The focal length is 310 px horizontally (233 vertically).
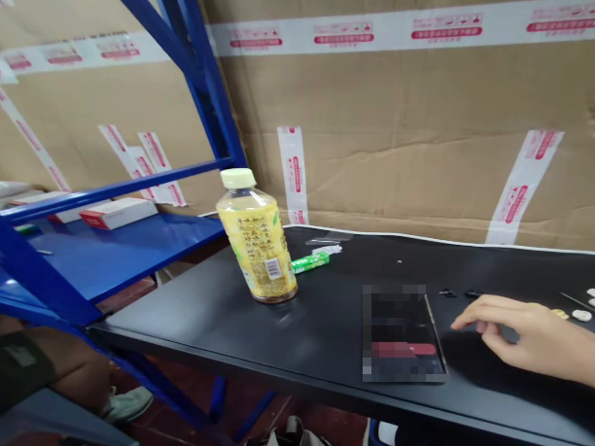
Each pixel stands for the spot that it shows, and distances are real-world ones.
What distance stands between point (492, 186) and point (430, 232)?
0.449 ft

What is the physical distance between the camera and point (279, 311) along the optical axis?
39.2 centimetres

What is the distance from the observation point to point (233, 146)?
61.1 cm

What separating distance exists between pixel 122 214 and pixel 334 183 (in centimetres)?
48.1

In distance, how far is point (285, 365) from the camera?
28.9 centimetres

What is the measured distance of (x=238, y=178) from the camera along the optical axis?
0.33 metres

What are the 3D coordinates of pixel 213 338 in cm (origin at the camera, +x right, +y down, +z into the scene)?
(-9.9, 18.0, 35.5)

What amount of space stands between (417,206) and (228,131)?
0.36m

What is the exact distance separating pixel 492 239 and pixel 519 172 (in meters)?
0.14

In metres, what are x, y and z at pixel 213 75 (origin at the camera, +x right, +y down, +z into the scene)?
(-0.117, -0.282, 0.560)

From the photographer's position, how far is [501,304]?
241 millimetres

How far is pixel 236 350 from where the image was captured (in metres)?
0.33

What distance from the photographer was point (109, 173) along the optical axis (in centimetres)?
84.4

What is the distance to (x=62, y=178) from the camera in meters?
0.96

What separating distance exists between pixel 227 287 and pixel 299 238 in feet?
0.80

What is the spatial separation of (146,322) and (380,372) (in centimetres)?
30.9

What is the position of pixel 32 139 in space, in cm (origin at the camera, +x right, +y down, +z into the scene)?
(-62.7, -24.9, 93.7)

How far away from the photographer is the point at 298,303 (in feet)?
1.32
